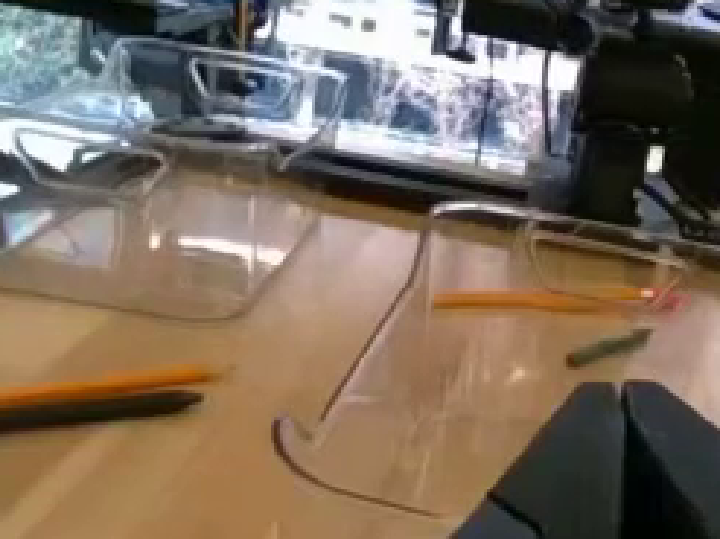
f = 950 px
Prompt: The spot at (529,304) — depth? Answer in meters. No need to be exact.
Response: about 0.62 meters

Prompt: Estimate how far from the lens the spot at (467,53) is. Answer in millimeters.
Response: about 1296 millimeters

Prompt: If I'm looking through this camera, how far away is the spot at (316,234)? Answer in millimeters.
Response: about 708 millimeters

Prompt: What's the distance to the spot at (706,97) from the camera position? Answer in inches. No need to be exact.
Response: about 40 inches

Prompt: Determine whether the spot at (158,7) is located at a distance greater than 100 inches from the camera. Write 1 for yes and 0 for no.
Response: 0

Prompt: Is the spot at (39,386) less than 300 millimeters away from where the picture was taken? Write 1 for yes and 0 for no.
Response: 0

